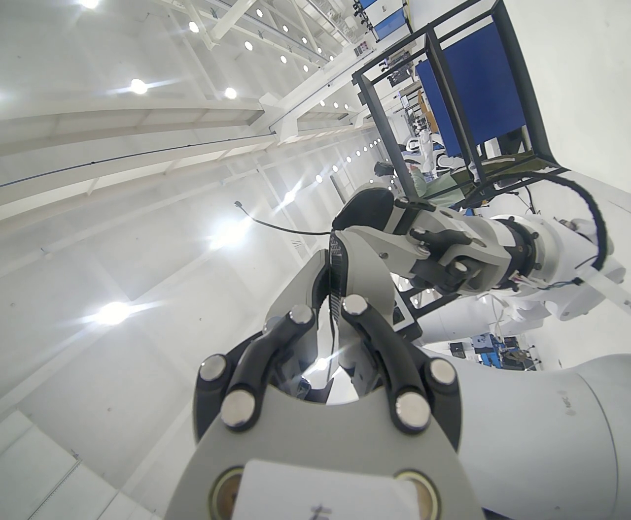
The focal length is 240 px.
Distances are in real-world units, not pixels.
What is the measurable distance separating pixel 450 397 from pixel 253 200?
18.945ft

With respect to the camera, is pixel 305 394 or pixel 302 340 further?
pixel 305 394

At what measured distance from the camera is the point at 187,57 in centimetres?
419.7

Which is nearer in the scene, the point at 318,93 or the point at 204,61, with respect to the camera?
the point at 204,61

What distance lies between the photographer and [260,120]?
5647mm

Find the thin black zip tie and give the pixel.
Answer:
(285,230)

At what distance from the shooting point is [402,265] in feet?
0.537

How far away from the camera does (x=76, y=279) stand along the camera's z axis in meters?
3.266

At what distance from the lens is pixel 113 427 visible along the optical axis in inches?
129.90

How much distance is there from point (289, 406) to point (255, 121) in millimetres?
6644

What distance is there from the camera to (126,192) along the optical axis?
12.573 feet

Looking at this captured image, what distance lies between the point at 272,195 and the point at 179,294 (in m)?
3.028

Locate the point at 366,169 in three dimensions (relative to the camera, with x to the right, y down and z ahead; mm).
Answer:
(1490, -2703, 8138)

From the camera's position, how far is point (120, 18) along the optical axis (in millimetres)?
3349

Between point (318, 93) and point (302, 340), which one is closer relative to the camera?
point (302, 340)

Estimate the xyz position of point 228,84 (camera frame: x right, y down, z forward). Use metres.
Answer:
(-2.018, -3.460, 4.822)

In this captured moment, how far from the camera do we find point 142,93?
356.5cm

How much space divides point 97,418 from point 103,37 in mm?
5902
